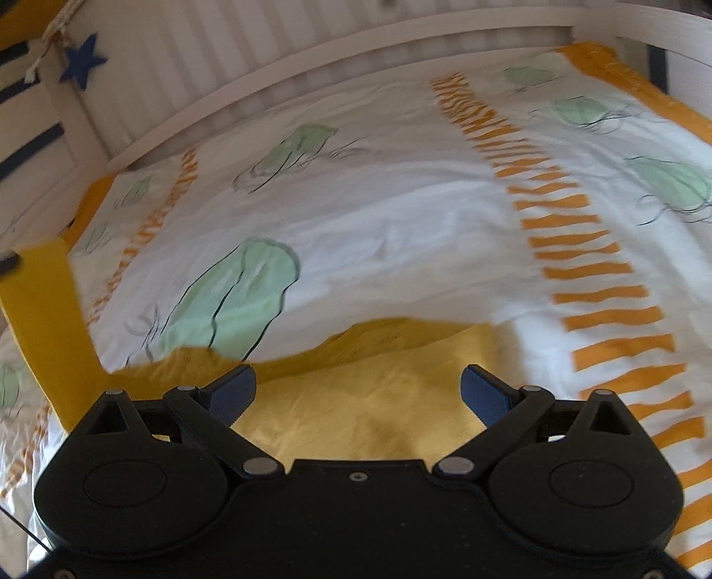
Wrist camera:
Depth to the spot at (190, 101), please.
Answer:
Approximately 88.3 cm
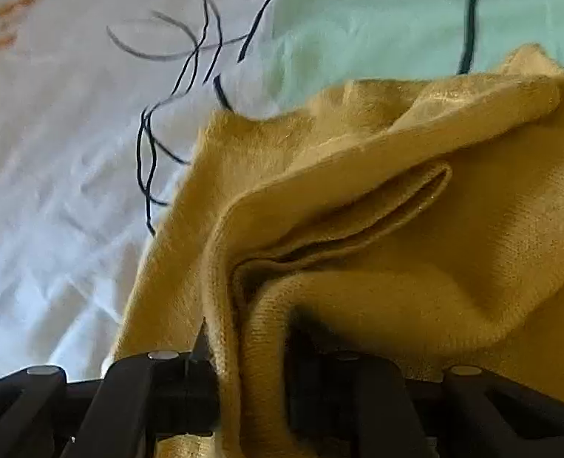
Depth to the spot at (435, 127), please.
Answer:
Approximately 11.2 cm
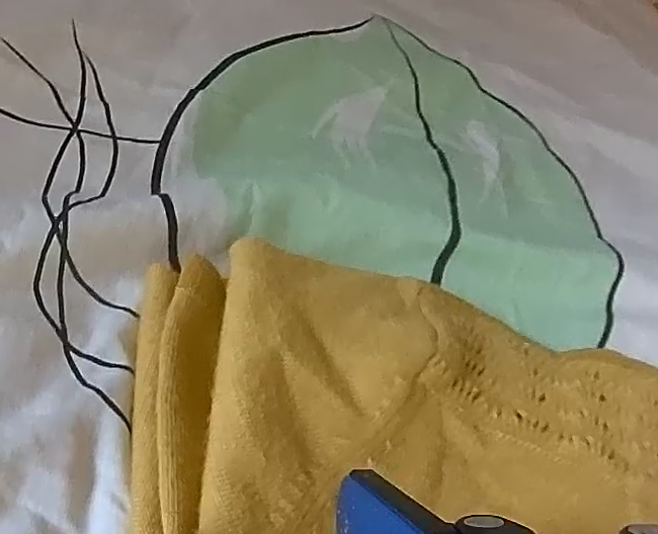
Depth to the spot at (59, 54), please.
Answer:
Approximately 29.9 cm
